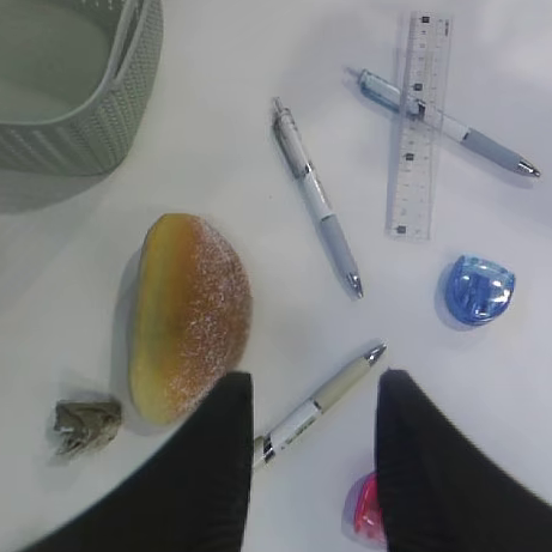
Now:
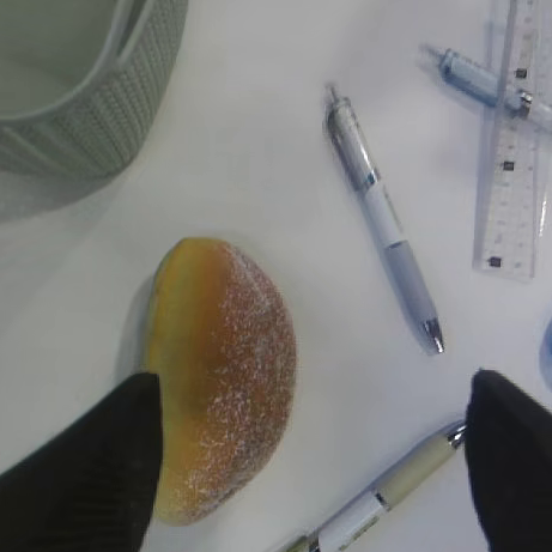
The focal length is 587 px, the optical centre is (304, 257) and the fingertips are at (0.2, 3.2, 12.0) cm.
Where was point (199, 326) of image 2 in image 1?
[177, 271]
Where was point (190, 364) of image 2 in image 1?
[172, 298]
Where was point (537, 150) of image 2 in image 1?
[431, 144]
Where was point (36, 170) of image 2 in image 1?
[51, 168]
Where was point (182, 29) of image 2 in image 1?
[158, 57]
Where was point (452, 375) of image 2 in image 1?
[369, 314]
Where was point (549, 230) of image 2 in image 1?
[440, 204]
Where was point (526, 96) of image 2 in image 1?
[421, 104]
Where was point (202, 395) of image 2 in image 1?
[182, 320]
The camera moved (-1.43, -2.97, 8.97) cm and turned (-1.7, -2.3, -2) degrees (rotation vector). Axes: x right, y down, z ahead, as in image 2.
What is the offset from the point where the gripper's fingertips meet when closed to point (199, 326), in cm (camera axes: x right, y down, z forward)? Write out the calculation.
Same point in image 1: (177, 271)
Lens distortion: small
Corrected for the turn = (177, 271) rotated by (1.7, 2.3, 2) degrees = (201, 250)
Parallax in y = 250 − 326 = -76 px
Pixels from centre = 250 − 257 = -7 px
Depth = (focal length × move down − pixels from centre × move ahead) ÷ parallax = (587 × (-2.97) − (-7) × 8.97) ÷ (-76) = (-1743.39 − (-62.79)) ÷ (-76) = -1680.6 ÷ (-76) = 22.1 cm
Right of the camera = (x − centre x) × depth ÷ focal length = (199 − 304) × 22.1 ÷ 587 = -4.0 cm
Down from the camera = (y − centre y) × depth ÷ focal length = (326 − 257) × 22.1 ÷ 587 = 2.6 cm
Offset = (right, down, depth) − fingertips = (-4.0, 2.6, 22.1) − (0.2, 3.2, 12.0) = (-4.2, -0.6, 10.1) cm
Is that point where the fingertips would close? no
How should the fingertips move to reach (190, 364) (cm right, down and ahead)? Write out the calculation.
Same point in image 1: (172, 298)
Lens distortion: small
Corrected for the turn = (172, 298) rotated by (1.7, 2.3, 2) degrees = (196, 276)
Parallax in y = 276 − 364 = -88 px
Pixels from centre = 276 − 257 = 19 px
Depth = (focal length × move down − pixels from centre × move ahead) ÷ parallax = (587 × (-2.97) − 19 × 8.97) ÷ (-88) = (-1743.39 − 170.43) ÷ (-88) = -1913.82 ÷ (-88) = 21.7 cm
Right of the camera = (x − centre x) × depth ÷ focal length = (190 − 304) × 21.7 ÷ 587 = -4.2 cm
Down from the camera = (y − centre y) × depth ÷ focal length = (364 − 257) × 21.7 ÷ 587 = 4.0 cm
Offset = (right, down, depth) − fingertips = (-4.2, 4.0, 21.7) − (0.2, 3.2, 12.0) = (-4.4, 0.8, 9.7) cm
Is that point where the fingertips would close? no
